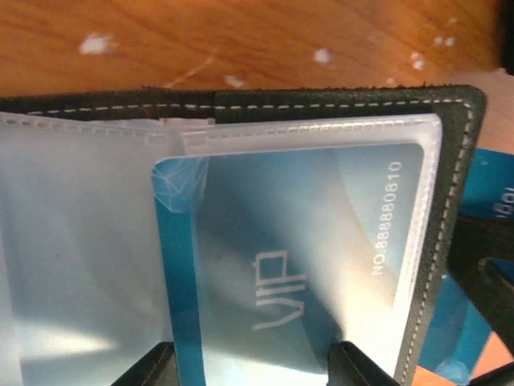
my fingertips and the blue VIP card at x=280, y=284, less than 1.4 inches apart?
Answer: yes
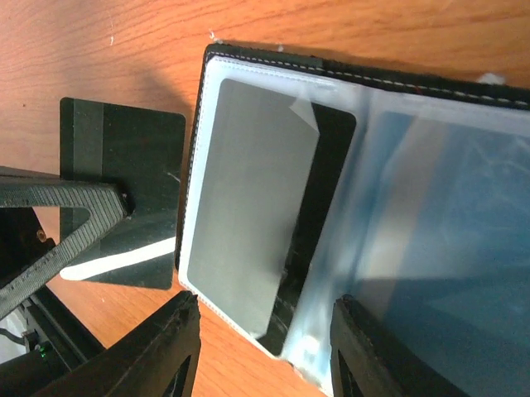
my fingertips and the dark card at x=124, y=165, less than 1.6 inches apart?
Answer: no
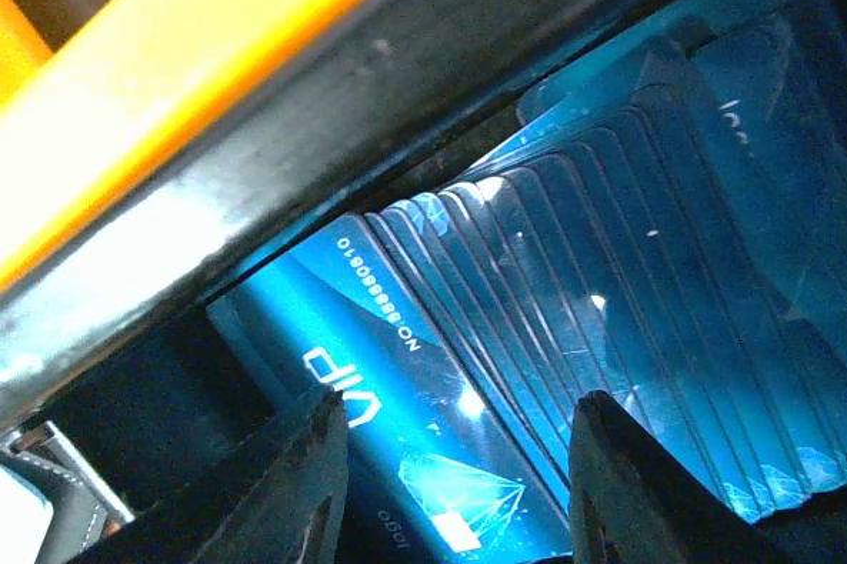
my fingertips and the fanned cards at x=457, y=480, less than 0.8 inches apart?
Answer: no
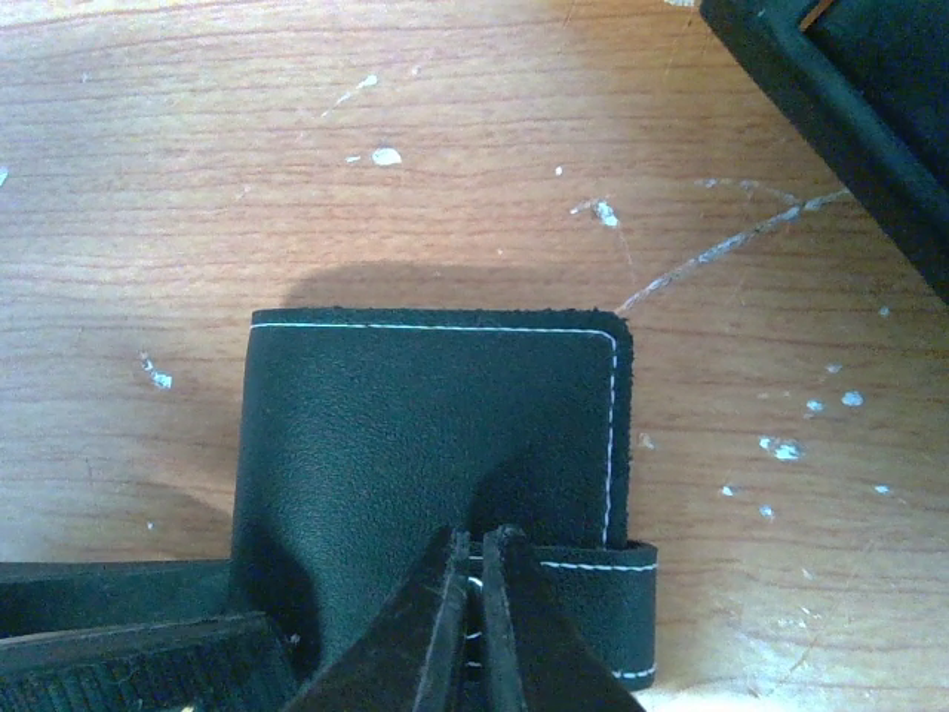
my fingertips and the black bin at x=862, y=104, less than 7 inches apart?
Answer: yes
